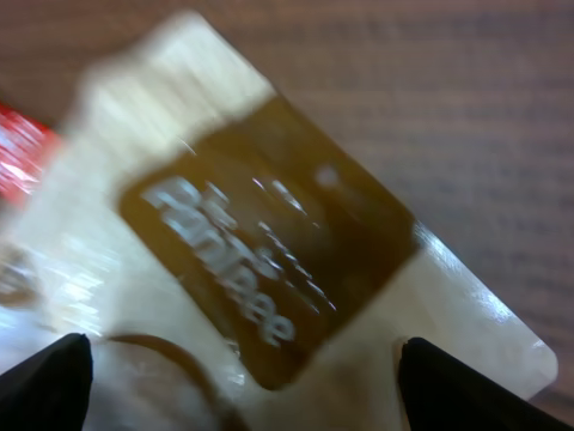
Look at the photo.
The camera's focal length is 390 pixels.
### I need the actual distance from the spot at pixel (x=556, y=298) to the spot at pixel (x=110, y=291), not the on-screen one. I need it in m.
0.122 metres

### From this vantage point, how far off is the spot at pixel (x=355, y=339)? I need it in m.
0.101 metres

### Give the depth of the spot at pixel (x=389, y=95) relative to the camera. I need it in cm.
12.6 centimetres

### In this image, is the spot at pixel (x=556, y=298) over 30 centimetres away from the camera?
No

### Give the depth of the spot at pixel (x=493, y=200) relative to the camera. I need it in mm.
116 millimetres

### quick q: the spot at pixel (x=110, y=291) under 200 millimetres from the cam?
Yes

